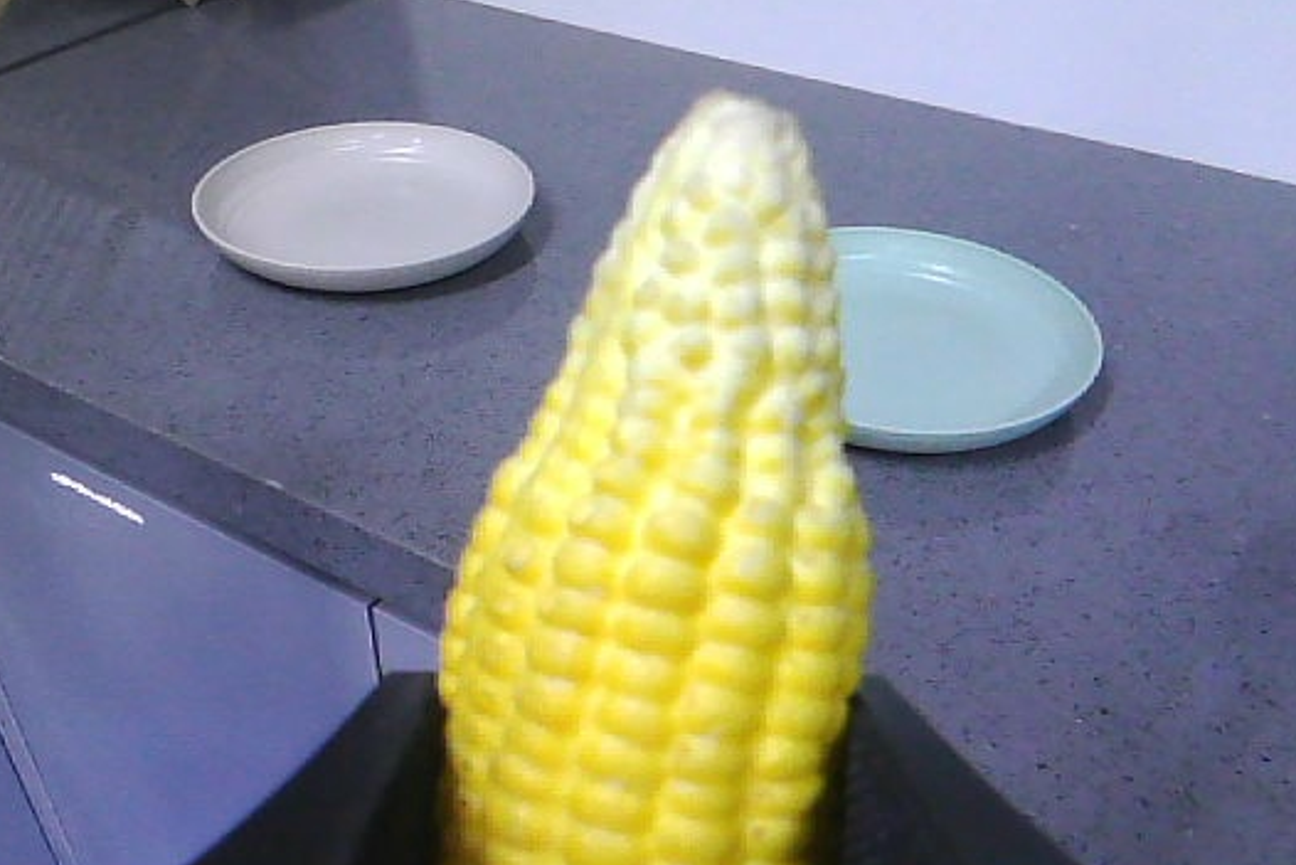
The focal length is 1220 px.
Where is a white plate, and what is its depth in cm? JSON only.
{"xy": [380, 203], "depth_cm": 79.3}
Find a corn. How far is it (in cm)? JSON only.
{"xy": [659, 602], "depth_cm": 9.9}
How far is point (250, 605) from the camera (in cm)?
66.1
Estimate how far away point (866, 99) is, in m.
0.949
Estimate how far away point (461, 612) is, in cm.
11.2
